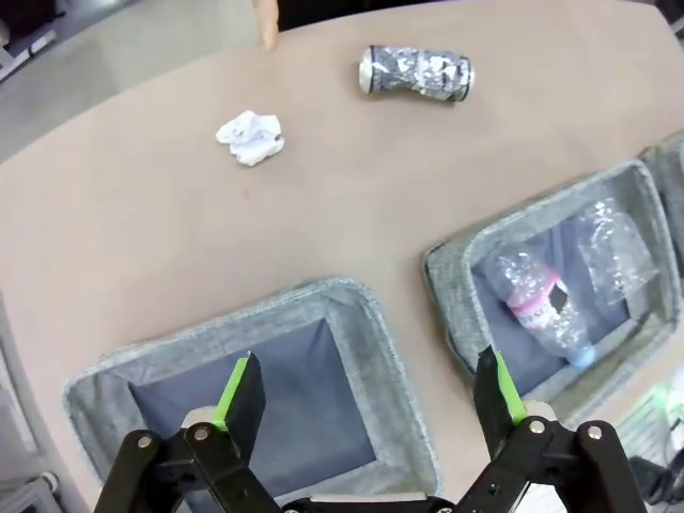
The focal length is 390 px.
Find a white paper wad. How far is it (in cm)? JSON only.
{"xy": [250, 138], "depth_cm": 35.7}
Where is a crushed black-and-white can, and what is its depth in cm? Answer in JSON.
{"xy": [417, 74], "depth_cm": 34.7}
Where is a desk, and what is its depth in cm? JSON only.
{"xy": [161, 213], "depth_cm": 35.2}
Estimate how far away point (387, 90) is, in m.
0.388
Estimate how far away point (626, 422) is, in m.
0.563
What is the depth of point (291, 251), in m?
0.365
